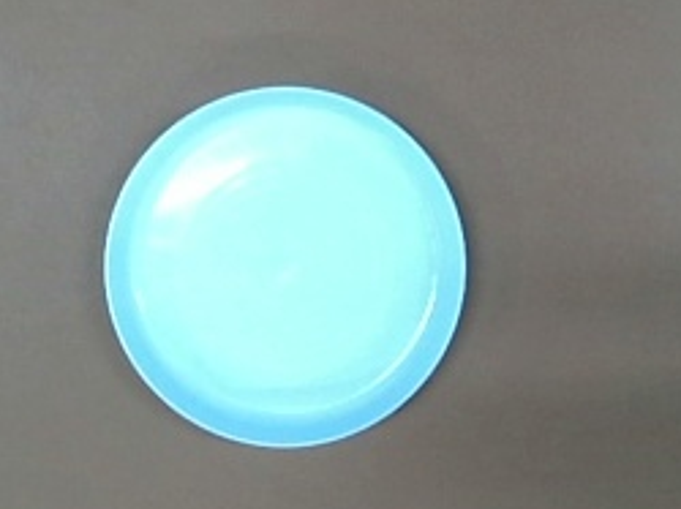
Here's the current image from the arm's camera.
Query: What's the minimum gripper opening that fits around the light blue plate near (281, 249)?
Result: Approximately 18.5 centimeters.
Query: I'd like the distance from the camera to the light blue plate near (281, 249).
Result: Approximately 55.7 centimeters.
